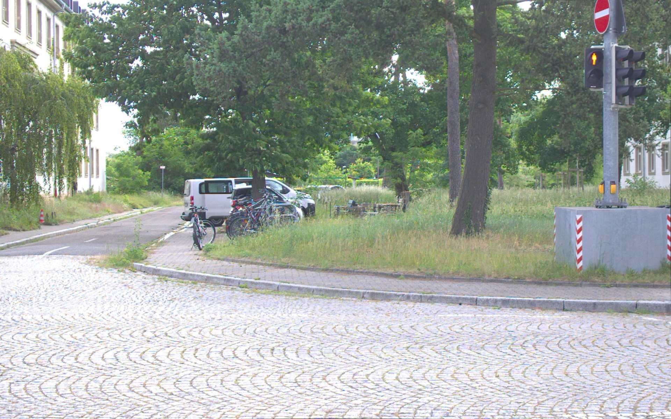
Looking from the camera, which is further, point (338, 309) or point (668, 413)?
point (338, 309)

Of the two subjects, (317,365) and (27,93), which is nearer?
(317,365)

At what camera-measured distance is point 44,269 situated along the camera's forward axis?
22.2m

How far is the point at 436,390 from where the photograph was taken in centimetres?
882

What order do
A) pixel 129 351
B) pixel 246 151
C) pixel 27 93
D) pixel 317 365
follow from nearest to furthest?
pixel 317 365, pixel 129 351, pixel 246 151, pixel 27 93

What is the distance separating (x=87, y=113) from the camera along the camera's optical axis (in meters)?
47.1

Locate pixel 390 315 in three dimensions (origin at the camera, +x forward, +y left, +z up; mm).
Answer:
(14066, -667, -1281)

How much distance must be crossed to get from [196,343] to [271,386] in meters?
2.39

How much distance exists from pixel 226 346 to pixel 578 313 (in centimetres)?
593

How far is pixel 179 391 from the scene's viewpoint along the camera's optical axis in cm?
885

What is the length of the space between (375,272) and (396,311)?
466cm

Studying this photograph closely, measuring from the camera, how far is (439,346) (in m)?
11.1

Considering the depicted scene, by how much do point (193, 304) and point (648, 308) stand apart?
5822 millimetres

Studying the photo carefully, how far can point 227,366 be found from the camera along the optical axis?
992 cm

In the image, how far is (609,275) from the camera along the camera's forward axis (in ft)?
56.3

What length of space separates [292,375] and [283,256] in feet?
40.7

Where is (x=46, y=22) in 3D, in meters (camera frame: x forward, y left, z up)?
(64.33, 15.42, 9.76)

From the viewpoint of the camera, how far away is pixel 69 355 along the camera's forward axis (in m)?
10.6

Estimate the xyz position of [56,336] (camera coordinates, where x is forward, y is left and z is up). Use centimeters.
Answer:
(1206, 279, -131)

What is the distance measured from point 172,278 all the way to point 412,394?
1205cm

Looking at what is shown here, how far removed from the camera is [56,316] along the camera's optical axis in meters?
13.8

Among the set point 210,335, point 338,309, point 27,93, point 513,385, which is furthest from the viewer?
point 27,93

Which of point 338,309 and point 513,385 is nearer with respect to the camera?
point 513,385
